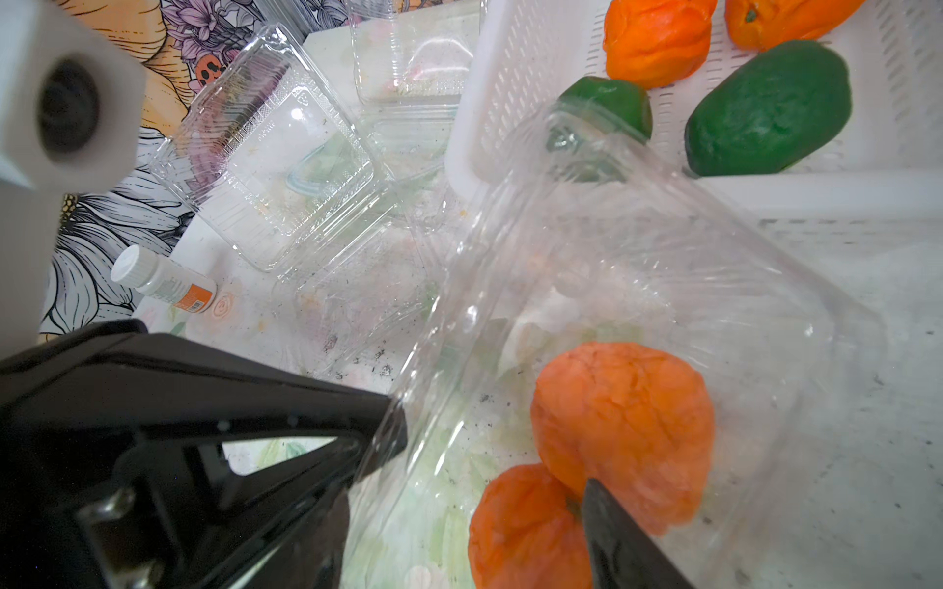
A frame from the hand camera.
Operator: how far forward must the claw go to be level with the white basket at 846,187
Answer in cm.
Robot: approximately 5.8 cm
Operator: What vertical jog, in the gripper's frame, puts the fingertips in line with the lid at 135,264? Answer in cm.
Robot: 2.4 cm down
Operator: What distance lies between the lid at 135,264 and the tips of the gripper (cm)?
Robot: approximately 41.3 cm
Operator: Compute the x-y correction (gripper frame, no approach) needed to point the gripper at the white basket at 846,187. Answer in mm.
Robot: 132 mm to the right, 72 mm up
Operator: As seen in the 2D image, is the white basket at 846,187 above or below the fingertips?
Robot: above
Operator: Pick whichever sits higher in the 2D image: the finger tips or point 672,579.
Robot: the finger tips
